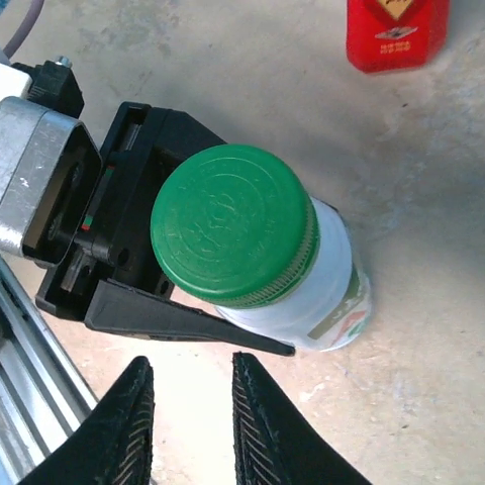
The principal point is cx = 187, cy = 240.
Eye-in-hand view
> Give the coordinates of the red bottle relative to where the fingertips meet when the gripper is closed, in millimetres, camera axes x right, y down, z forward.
(129, -163, 153)
